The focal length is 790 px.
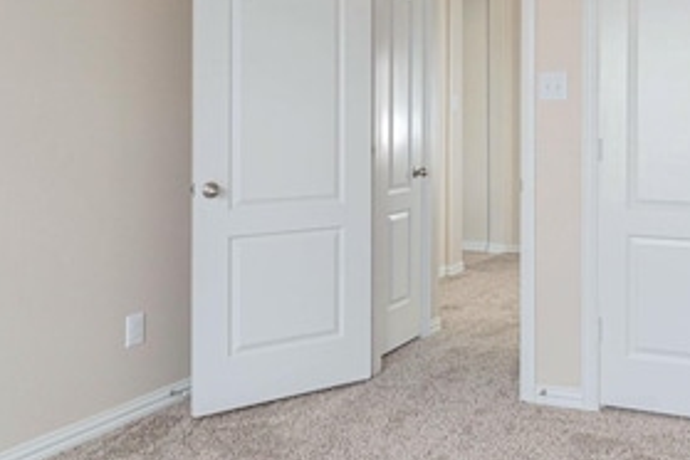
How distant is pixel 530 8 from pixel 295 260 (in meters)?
1.42

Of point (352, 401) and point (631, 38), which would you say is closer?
point (631, 38)

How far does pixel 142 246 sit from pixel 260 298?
51 cm

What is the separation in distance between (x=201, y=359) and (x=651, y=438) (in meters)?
1.74

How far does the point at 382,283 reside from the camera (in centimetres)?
380

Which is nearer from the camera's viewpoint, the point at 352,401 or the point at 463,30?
the point at 352,401

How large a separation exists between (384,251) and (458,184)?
2287mm

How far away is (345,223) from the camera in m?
3.46

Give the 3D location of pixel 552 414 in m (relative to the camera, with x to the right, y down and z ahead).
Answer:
(0.82, 0.72, 3.06)

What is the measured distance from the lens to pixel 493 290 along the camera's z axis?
541cm

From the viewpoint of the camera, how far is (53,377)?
3.05 m

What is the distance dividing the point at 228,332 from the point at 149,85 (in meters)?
1.04

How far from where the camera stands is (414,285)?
4231mm

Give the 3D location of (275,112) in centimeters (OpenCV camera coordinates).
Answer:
(-26, -48, 325)

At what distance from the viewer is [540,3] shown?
9.89 feet

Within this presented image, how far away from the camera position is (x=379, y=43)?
369 centimetres

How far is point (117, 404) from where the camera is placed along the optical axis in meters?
3.29

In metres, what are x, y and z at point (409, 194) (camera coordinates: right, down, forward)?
(0.35, -0.19, 4.14)

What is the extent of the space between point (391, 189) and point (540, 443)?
5.16ft

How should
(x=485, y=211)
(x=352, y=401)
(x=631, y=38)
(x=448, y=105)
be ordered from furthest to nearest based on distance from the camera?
1. (x=485, y=211)
2. (x=448, y=105)
3. (x=352, y=401)
4. (x=631, y=38)

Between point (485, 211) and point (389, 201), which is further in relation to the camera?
point (485, 211)

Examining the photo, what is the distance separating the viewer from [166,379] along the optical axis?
351cm

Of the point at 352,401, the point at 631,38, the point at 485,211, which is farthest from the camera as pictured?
the point at 485,211
